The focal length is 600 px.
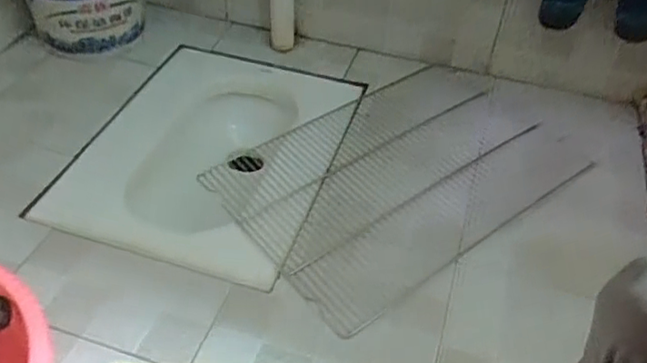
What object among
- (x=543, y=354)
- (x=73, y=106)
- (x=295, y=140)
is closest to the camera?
(x=543, y=354)

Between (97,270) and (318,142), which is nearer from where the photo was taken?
(97,270)

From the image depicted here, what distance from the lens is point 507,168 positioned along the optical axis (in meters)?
1.052

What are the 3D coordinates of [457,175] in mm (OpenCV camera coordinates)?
(237, -10, 1058)

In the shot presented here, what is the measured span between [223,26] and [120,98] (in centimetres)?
27.3

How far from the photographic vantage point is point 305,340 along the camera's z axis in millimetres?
797

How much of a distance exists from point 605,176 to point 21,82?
3.978 ft

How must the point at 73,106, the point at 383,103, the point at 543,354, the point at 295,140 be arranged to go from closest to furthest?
the point at 543,354 → the point at 295,140 → the point at 383,103 → the point at 73,106

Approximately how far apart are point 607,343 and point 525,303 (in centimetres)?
51.2

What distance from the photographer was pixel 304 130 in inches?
43.52

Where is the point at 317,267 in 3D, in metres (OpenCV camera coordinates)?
(-0.009, 0.128, 0.887)

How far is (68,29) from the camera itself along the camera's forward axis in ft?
4.056

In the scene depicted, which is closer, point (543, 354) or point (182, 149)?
point (543, 354)

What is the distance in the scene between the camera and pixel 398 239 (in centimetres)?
95.8

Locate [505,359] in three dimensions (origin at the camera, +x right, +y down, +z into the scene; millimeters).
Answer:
(244, 240, 801)

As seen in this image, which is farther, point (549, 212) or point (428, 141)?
point (428, 141)

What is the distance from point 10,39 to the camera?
125.6 cm

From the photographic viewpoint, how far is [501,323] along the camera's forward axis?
0.853m

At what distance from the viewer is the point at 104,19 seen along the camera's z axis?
1232mm

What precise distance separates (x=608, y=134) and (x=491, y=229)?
35.6 centimetres

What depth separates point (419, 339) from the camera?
815 millimetres

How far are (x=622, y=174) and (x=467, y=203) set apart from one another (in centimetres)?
30.3

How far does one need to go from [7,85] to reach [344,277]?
2.997 feet
